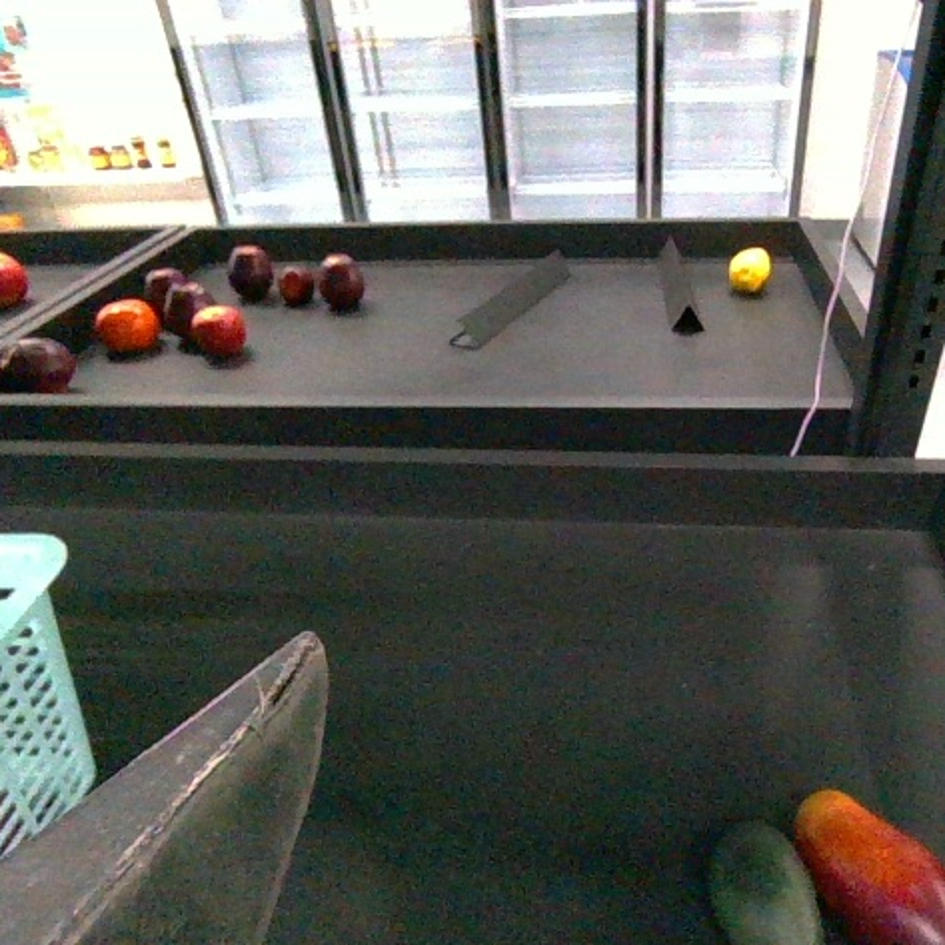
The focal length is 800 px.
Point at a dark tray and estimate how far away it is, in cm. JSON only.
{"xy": [602, 660], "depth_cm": 67.0}
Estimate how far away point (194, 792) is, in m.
0.071
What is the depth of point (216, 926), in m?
0.076
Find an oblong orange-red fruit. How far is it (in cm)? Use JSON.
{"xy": [888, 888], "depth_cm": 44.7}
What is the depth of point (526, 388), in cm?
110.3
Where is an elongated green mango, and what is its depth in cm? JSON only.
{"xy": [758, 880], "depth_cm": 45.2}
